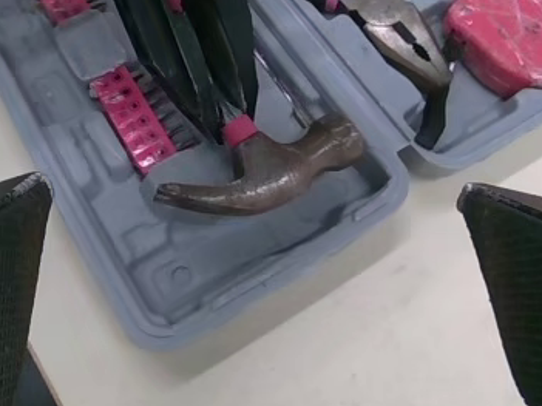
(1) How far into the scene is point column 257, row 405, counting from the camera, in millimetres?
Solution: Roughly 219 millimetres from the viewpoint.
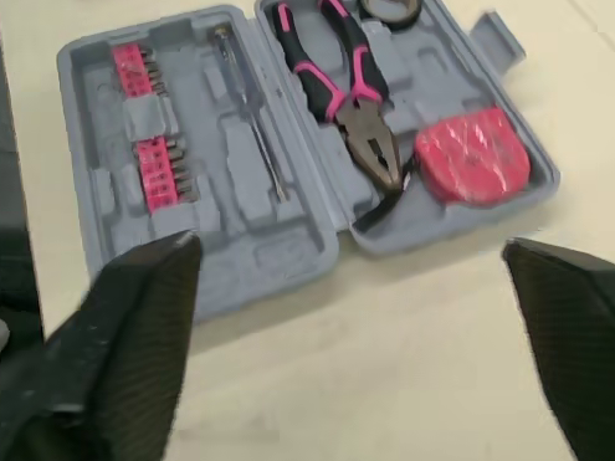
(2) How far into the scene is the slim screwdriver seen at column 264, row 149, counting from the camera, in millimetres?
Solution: Roughly 272 millimetres from the viewpoint.
